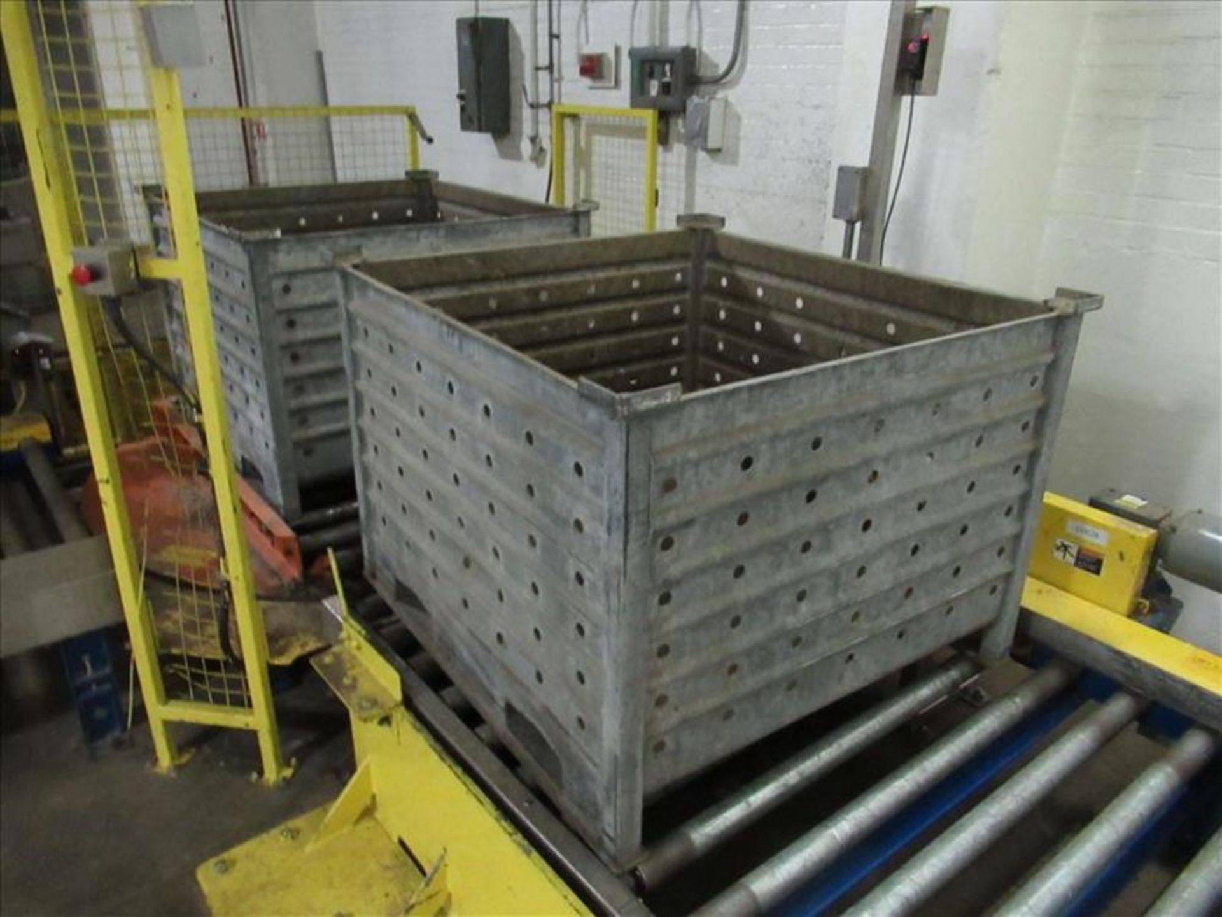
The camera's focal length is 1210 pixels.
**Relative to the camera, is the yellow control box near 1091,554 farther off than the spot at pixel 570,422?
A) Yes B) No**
A)

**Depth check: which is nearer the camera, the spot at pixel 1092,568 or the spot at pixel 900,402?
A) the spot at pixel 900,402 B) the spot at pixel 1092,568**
A)

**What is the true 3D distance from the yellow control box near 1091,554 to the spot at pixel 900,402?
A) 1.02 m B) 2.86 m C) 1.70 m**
A)

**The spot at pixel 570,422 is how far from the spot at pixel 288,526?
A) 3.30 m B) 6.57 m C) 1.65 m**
C)

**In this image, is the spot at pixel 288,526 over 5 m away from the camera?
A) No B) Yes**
A)

